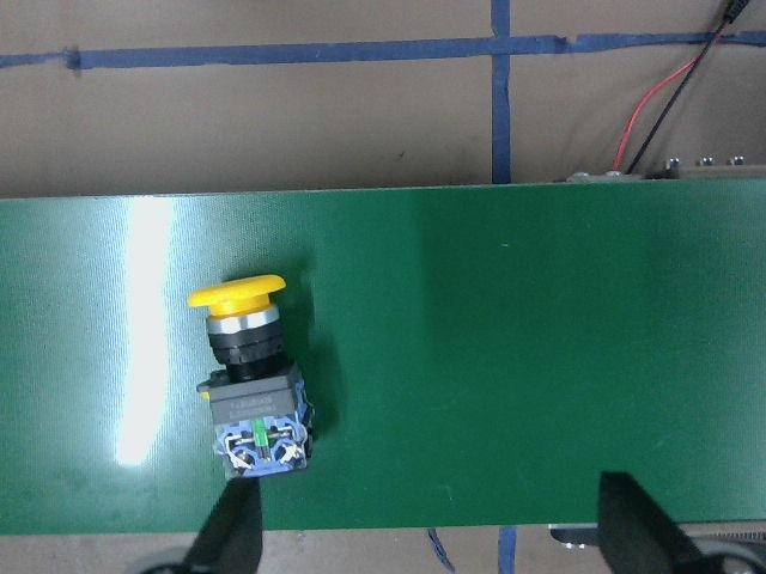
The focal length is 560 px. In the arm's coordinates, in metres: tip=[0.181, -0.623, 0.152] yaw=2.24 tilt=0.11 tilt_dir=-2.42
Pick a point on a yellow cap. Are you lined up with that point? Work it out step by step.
Yellow cap: pixel (243, 295)
Going straight down, the gripper lands at: (414, 417)
Gap right in the image ≈ -0.067 m
Gap up in the image ≈ 0.056 m
Image right, in the arm's axes = (cos(yaw), sin(yaw)) = (cos(2.24), sin(2.24)) = (-0.620, 0.784)
Image up, in the arm's axes = (-sin(yaw), cos(yaw)) = (-0.784, -0.620)
Move = gap right * image right + gap up * image up = -0.067 * (-0.620, 0.784) + 0.056 * (-0.784, -0.620) = (-0.002, -0.087) m
Target = tip + move = (0.181, -0.623) + (-0.002, -0.087) = (0.179, -0.710) m
Distance to move = sqrt((-0.002)^2 + (-0.087)^2) = 0.087 m
Lined up (within 0.02 m)? 0.087 >= 0.02, so no
